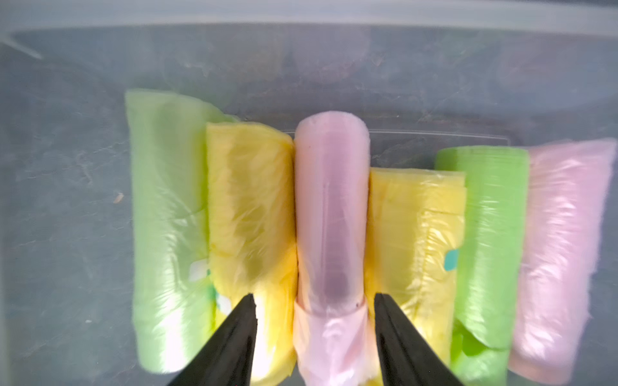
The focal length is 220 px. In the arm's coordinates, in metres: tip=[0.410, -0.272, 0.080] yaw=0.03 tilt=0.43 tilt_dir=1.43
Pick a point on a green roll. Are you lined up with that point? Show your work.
Green roll: at (496, 166)
Where the gripper would land: (309, 289)
Gap right in the image ~ 0.101 m
Gap up in the image ~ 0.059 m
Image right, in the arm's axes = (cos(yaw), sin(yaw)) = (cos(0.03), sin(0.03)) = (1.000, 0.030)
Image up, in the arm's axes = (-sin(yaw), cos(yaw)) = (-0.030, 1.000)
Move = gap right * image right + gap up * image up = 0.101 * (1.000, 0.030) + 0.059 * (-0.030, 1.000) = (0.099, 0.062) m
Goal = tip + move = (0.410, -0.272) + (0.099, 0.062) = (0.509, -0.210) m
Distance to move = sqrt(0.099**2 + 0.062**2) = 0.117 m
Lined up (within 0.02 m)? 0.117 >= 0.02, so no
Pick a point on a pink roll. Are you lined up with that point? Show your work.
Pink roll: at (331, 330)
Where the gripper would land: (309, 289)
Gap right in the image ~ 0.010 m
Gap up in the image ~ -0.017 m
Image right, in the arm's axes = (cos(yaw), sin(yaw)) = (cos(0.03), sin(0.03)) = (1.000, 0.030)
Image up, in the arm's axes = (-sin(yaw), cos(yaw)) = (-0.030, 1.000)
Move = gap right * image right + gap up * image up = 0.010 * (1.000, 0.030) + (-0.017) * (-0.030, 1.000) = (0.011, -0.017) m
Goal = tip + move = (0.410, -0.272) + (0.011, -0.017) = (0.421, -0.289) m
Distance to move = sqrt(0.011**2 + (-0.017)**2) = 0.02025 m
Lined up (within 0.02 m)? 0.02025 >= 0.02, so no
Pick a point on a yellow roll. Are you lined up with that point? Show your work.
Yellow roll: at (254, 263)
Where the gripper would land: (309, 289)
Gap right in the image ~ -0.028 m
Gap up in the image ~ 0.014 m
Image right, in the arm's axes = (cos(yaw), sin(yaw)) = (cos(0.03), sin(0.03)) = (1.000, 0.030)
Image up, in the arm's axes = (-sin(yaw), cos(yaw)) = (-0.030, 1.000)
Move = gap right * image right + gap up * image up = -0.028 * (1.000, 0.030) + 0.014 * (-0.030, 1.000) = (-0.028, 0.013) m
Goal = tip + move = (0.410, -0.272) + (-0.028, 0.013) = (0.382, -0.259) m
Distance to move = sqrt((-0.028)**2 + 0.013**2) = 0.031 m
Lined up (within 0.02 m)? 0.031 >= 0.02, so no
